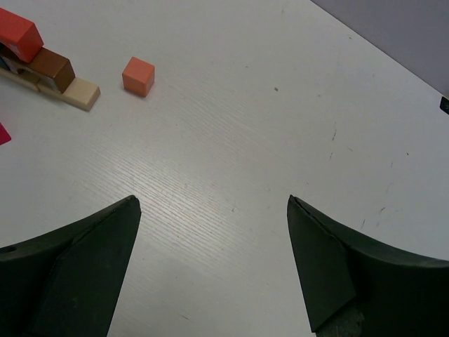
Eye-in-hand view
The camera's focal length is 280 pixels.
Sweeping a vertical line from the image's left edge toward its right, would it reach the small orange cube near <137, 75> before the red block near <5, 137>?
no
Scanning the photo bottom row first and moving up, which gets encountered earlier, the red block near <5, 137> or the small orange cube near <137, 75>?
the red block
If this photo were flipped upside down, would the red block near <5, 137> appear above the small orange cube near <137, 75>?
yes
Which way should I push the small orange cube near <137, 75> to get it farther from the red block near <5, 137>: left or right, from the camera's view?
right
